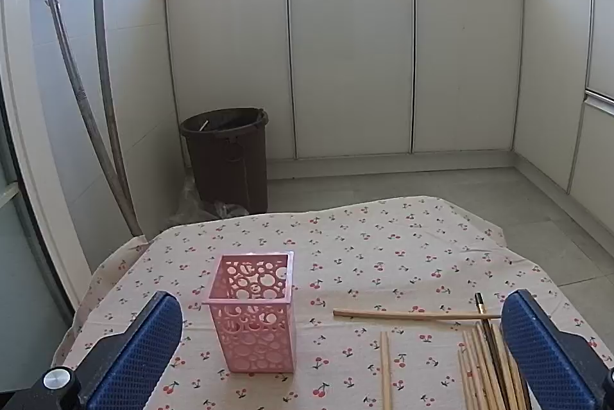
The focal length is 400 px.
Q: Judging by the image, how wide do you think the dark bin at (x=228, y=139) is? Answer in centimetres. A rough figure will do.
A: approximately 22 cm
